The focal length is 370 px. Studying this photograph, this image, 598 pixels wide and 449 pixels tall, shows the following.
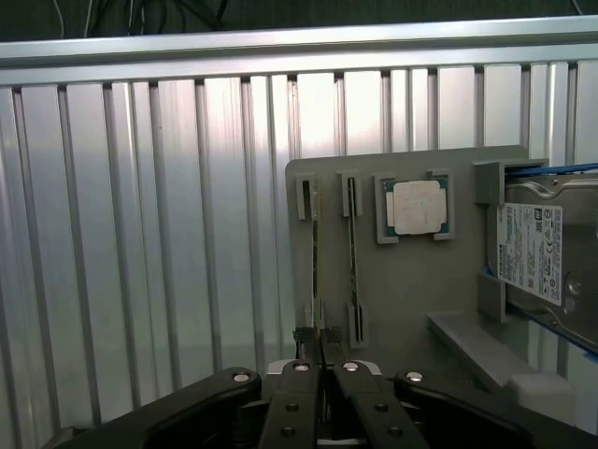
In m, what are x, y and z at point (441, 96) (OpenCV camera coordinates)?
(0.123, -0.113, 0.313)

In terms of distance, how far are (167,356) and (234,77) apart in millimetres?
258

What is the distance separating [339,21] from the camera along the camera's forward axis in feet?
3.73

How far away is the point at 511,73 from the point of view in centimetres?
31.1

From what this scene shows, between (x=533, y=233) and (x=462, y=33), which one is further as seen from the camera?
(x=462, y=33)

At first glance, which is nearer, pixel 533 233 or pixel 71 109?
pixel 533 233

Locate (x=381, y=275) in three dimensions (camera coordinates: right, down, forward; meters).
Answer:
(0.072, 0.040, 0.319)

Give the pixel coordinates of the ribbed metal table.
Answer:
(178, 205)

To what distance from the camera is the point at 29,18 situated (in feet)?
3.76

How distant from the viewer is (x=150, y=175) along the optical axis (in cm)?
32.3

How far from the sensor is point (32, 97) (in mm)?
318

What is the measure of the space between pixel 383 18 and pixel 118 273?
1.15 m

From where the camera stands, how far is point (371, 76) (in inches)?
12.31

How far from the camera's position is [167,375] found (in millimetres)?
341

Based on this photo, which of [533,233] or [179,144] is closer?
[533,233]

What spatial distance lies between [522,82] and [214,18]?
3.489ft

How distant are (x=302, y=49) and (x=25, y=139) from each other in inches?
10.14

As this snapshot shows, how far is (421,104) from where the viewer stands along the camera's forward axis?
1.031 feet
